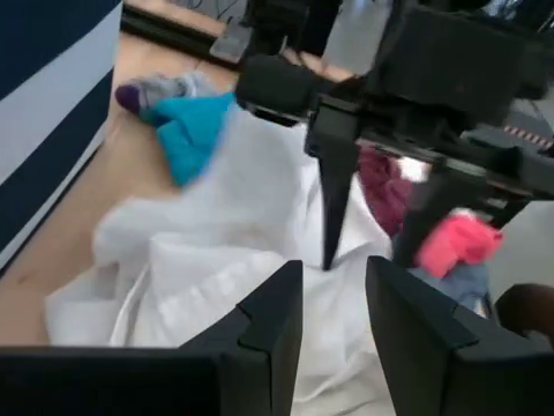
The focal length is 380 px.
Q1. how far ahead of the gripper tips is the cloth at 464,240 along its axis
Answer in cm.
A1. 29.1 cm forward.

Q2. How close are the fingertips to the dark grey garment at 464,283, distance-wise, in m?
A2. About 0.362 m straight-line.

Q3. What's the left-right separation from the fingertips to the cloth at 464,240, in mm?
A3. About 171 mm to the right.

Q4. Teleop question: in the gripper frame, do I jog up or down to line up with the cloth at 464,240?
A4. For pointing at the cloth at 464,240, the required vertical shift in the gripper's own frame is down.

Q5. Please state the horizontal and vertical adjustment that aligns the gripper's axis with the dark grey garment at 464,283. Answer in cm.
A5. Move 17.0 cm to the right and 16.5 cm down.

